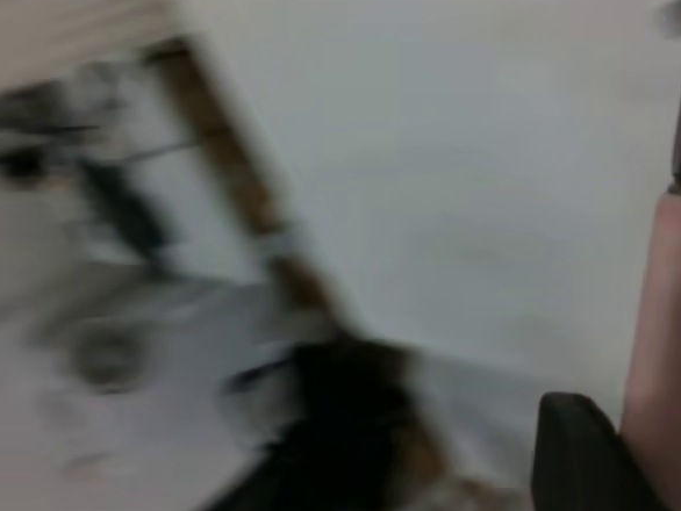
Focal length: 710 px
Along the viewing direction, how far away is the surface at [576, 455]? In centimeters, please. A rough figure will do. 10 centimeters
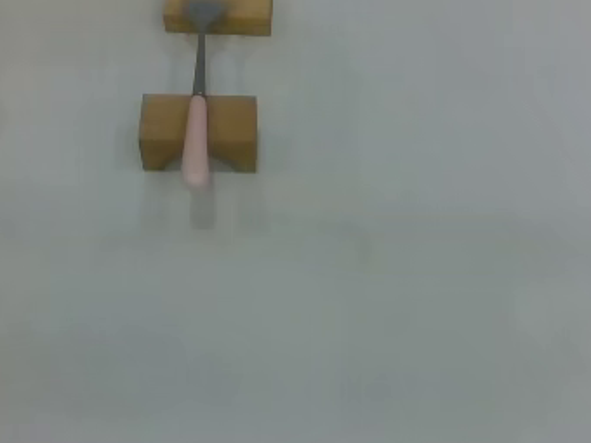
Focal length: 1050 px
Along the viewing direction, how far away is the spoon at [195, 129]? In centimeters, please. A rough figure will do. 54 centimeters
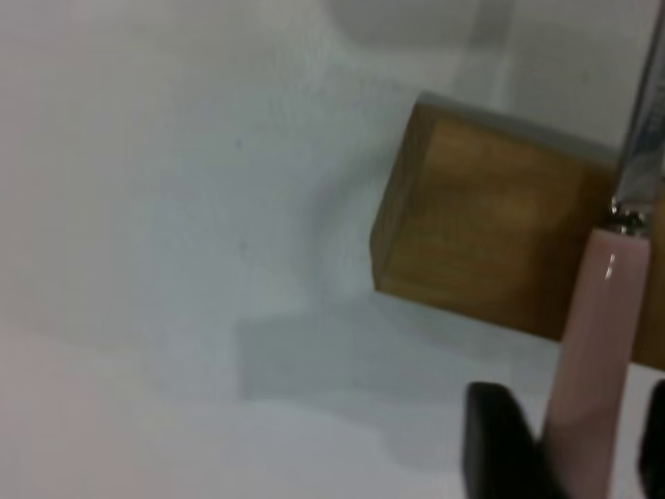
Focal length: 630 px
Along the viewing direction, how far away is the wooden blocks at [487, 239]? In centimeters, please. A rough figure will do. 10 centimeters
